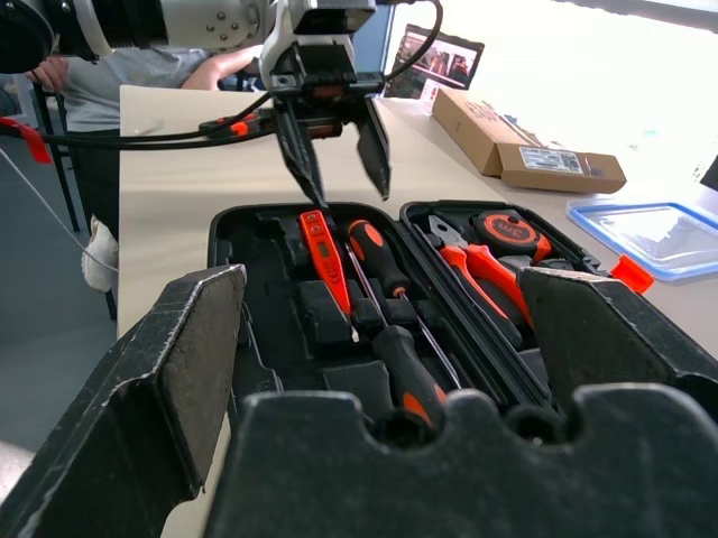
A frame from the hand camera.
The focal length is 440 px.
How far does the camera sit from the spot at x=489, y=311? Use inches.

About 10.7 in

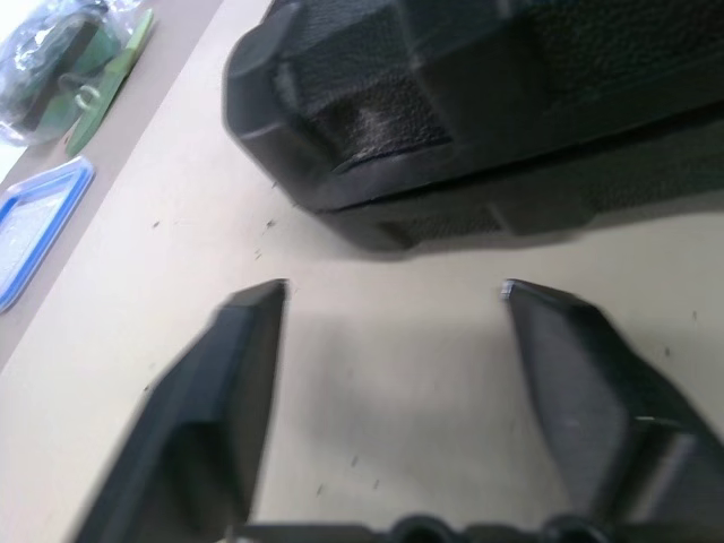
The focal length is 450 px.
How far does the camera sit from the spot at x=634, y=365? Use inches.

About 2.7 in

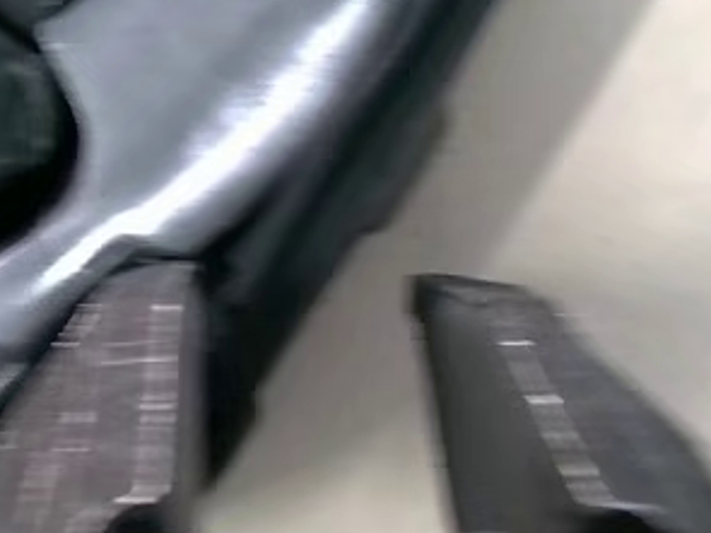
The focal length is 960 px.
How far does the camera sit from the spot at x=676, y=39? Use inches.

About 4.6 in

